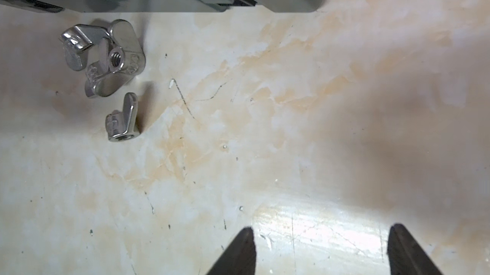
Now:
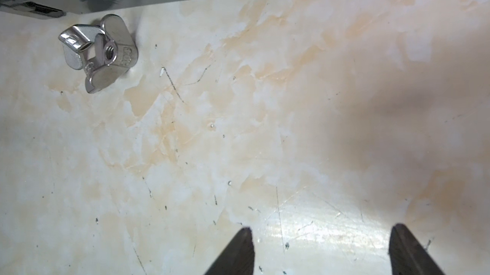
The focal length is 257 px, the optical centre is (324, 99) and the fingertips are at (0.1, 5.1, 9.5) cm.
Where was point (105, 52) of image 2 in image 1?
[111, 59]
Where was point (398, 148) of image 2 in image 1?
[424, 191]
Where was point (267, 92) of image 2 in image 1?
[287, 119]
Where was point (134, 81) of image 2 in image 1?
[140, 90]
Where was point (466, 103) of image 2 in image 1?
out of view
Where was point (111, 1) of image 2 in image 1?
[117, 3]
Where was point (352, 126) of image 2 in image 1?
[376, 163]
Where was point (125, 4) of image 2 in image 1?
[133, 8]
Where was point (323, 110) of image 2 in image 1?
[346, 144]
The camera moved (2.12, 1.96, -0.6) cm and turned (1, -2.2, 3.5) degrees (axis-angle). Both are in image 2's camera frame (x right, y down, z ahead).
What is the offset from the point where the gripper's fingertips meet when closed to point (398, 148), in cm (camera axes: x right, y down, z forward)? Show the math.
Same point in image 1: (424, 191)
Lens distortion: small
With the camera's turn undone = (424, 191) rotated by (-1, 2.2, -3.5) degrees = (442, 191)
Disparity in x = 442 − 398 = 44 px
Pixels from centre = 442 − 324 = 118 px
Depth = (focal length × move right − pixels from centre × move ahead) / disparity = (257 × 2.12 − 118 × (-0.6)) / 44 = (544.84 − (-70.8)) / 44 = 615.64 / 44 = 14.0 cm
Right of the camera ≈ 4.0 cm
Down from the camera ≈ 2.5 cm
Offset = (right, down, depth) − fingertips = (4.0, 2.5, 14.0) − (0.1, 5.1, 9.5) = (3.9, -2.6, 4.5) cm
Between the fingers? no
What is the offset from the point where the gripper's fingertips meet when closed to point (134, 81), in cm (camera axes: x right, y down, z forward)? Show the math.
Same point in image 1: (140, 90)
Lens distortion: small
With the camera's turn undone = (140, 90) rotated by (-1, 2.2, -3.5) degrees = (154, 105)
Disparity in y = 105 − 81 = 24 px
Pixels from centre = 105 − 99 = 6 px
Depth = (focal length × move down − pixels from centre × move ahead) / disparity = (257 × 1.96 − 6 × (-0.6)) / 24 = (503.72 − (-3.6)) / 24 = 507.32 / 24 = 21.1 cm
Right of the camera = (x − centre x) × depth / focal length = (134 − 324) × 21.1 / 257 = -15.6 cm
Down from the camera = (y − centre y) × depth / focal length = (81 − 99) × 21.1 / 257 = -1.5 cm
Offset = (right, down, depth) − fingertips = (-15.6, -1.5, 21.1) − (0.1, 5.1, 9.5) = (-15.7, -6.6, 11.6) cm
Between the fingers? no
